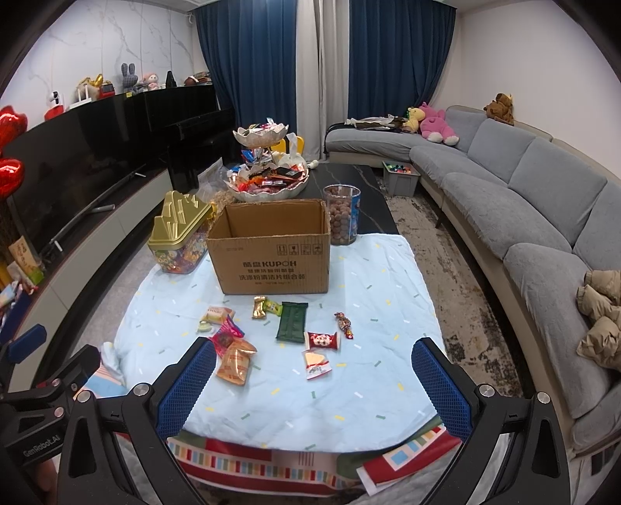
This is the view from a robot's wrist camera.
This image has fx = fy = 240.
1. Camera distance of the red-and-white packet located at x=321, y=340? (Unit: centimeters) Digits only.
40.4
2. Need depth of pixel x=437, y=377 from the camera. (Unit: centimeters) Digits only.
8.1
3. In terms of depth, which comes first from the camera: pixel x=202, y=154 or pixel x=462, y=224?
pixel x=462, y=224
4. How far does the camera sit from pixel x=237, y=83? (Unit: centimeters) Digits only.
204.1
